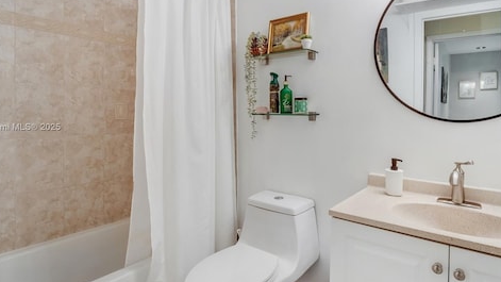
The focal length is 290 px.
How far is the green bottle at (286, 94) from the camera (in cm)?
181.1
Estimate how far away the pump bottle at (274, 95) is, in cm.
186.3
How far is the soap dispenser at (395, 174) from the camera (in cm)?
138.7
